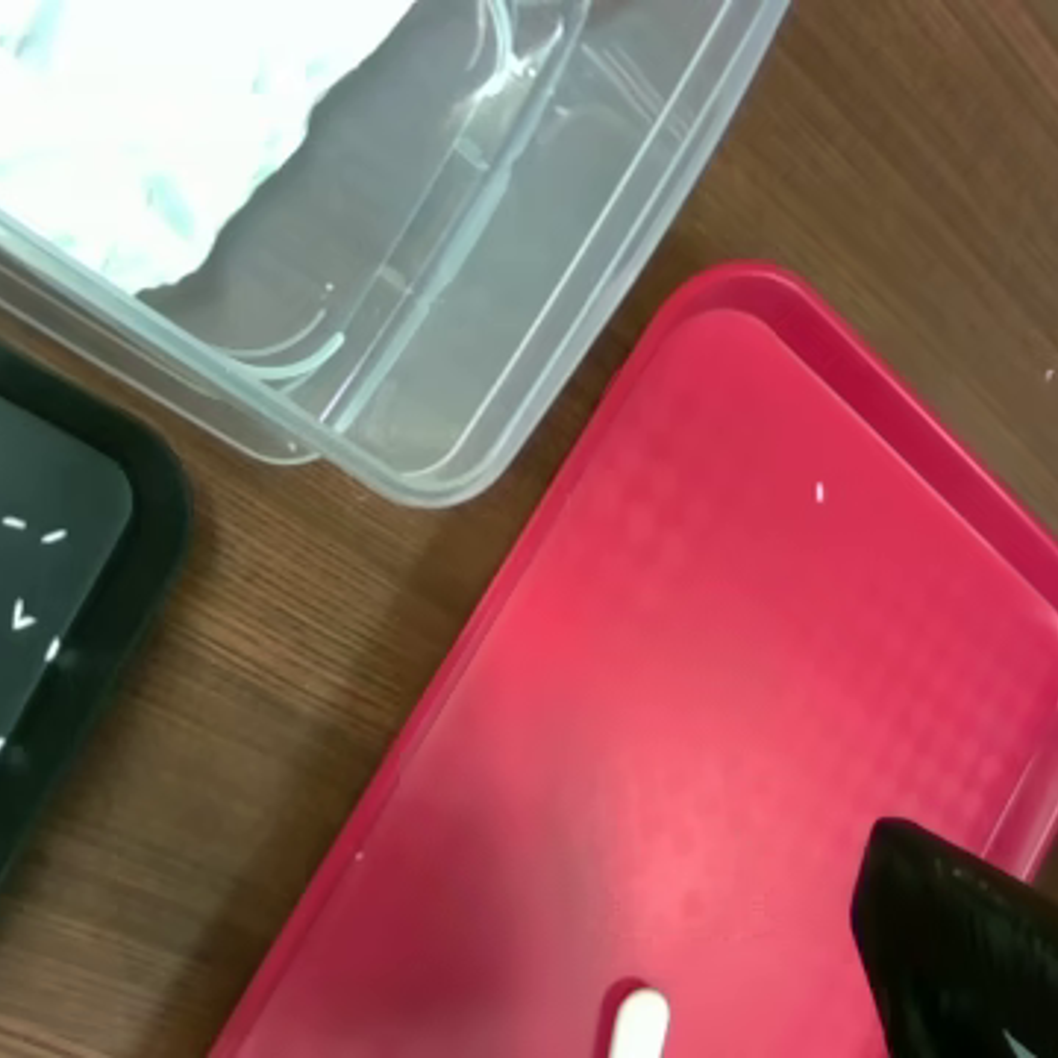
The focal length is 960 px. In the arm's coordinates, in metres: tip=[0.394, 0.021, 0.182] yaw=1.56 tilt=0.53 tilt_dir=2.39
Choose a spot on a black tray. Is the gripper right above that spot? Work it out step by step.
Black tray: pixel (42, 459)
Spot straight below the gripper: (156, 604)
Error right in the picture ≈ -0.028 m
Error up in the picture ≈ 0.040 m
Picture right, in the arm's axes = (cos(yaw), sin(yaw)) = (cos(1.56), sin(1.56)) = (0.011, 1.000)
Picture up, in the arm's axes = (-sin(yaw), cos(yaw)) = (-1.000, 0.011)
Move = error right × picture right + error up × picture up = -0.028 × (0.011, 1.000) + 0.040 × (-1.000, 0.011) = (-0.040, -0.028) m
Goal = tip + move = (0.394, 0.021) + (-0.040, -0.028) = (0.354, -0.007) m
Length of the move = √((-0.040)² + (-0.028)²) = 0.049 m
Lined up (within 0.02 m)? 0.049 ≥ 0.02, so no
